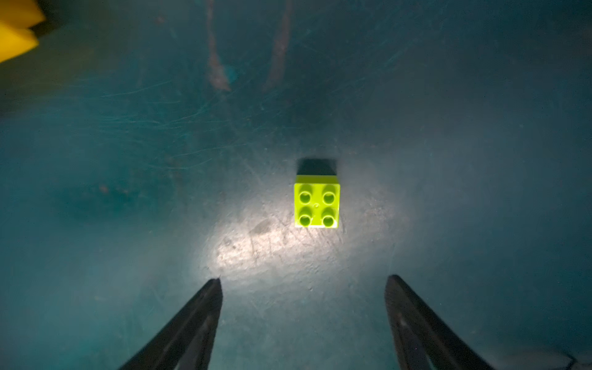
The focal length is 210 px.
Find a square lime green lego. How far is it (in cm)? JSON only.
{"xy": [315, 189], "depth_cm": 14.1}
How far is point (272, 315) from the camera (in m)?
0.20
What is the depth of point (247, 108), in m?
0.15
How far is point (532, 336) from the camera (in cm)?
18.8
